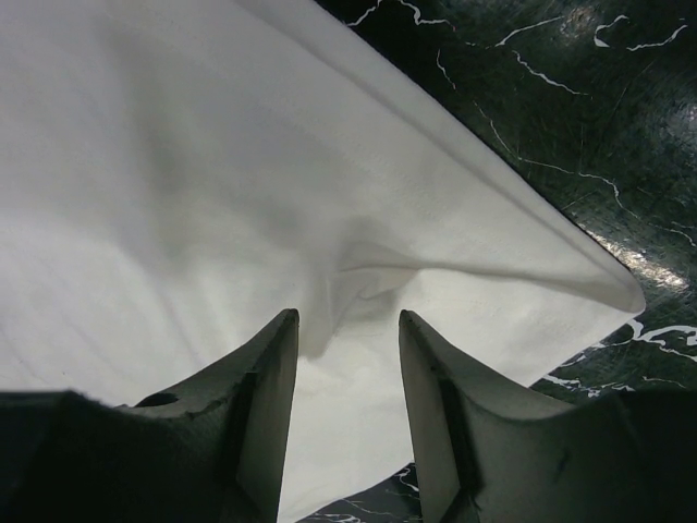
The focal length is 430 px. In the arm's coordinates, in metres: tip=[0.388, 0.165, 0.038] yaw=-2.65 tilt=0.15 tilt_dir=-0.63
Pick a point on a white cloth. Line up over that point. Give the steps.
White cloth: pixel (219, 163)
Going straight down, the gripper lands at: (353, 263)
Offset right in the picture ≈ -0.044 m
Offset up in the picture ≈ 0.044 m
Picture right, in the arm's axes = (cos(yaw), sin(yaw)) = (cos(-2.65), sin(-2.65)) = (-0.882, -0.472)
Picture up, in the arm's axes = (-sin(yaw), cos(yaw)) = (0.472, -0.882)
Move = offset right * picture right + offset up * picture up = -0.044 * (-0.882, -0.472) + 0.044 * (0.472, -0.882) = (0.060, -0.018) m
New position = tip + move = (0.388, 0.165) + (0.060, -0.018) = (0.448, 0.147) m
Length of the move = sqrt(0.060^2 + (-0.018)^2) = 0.063 m
Lined up to begin with (within 0.02 m)? 0.063 >= 0.02, so no
